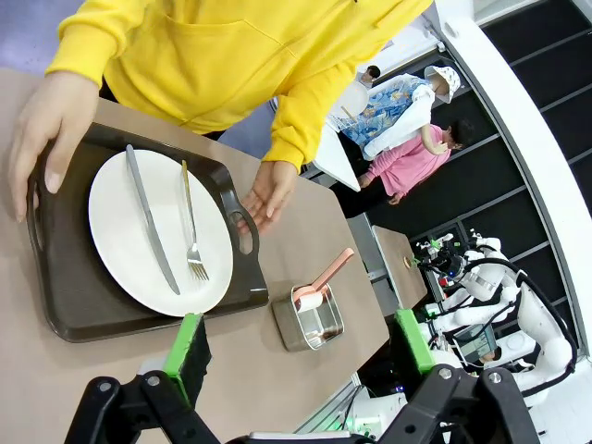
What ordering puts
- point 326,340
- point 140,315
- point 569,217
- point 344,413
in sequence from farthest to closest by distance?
point 569,217
point 344,413
point 326,340
point 140,315

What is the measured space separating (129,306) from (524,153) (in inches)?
150.10

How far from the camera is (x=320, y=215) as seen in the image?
1048mm

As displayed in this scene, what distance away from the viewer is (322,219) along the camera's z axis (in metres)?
1.05

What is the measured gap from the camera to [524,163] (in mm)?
2967

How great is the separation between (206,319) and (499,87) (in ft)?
12.81

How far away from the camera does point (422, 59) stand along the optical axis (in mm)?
3470

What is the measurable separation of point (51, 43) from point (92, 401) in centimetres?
197.5

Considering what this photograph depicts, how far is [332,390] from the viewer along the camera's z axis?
0.67 m

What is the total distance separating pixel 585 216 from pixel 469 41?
237.8 cm

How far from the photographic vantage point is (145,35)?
47.8 cm

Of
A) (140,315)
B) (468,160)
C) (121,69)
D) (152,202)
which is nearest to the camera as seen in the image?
(140,315)

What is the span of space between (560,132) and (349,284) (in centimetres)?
343.3

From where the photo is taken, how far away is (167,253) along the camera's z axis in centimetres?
45.1

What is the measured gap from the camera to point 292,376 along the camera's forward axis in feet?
1.91

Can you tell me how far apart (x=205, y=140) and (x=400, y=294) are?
1748 millimetres

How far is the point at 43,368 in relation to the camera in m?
0.24

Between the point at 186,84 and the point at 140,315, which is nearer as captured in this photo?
the point at 140,315

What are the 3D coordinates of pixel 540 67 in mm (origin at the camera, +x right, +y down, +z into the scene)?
(2781, -1801, 2763)

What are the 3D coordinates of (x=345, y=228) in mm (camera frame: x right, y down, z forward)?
(184, 3, 1214)

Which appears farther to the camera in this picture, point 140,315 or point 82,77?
point 140,315

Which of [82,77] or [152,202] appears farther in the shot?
[152,202]

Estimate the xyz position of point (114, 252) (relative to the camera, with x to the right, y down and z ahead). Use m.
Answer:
(-0.219, 0.031, 0.366)
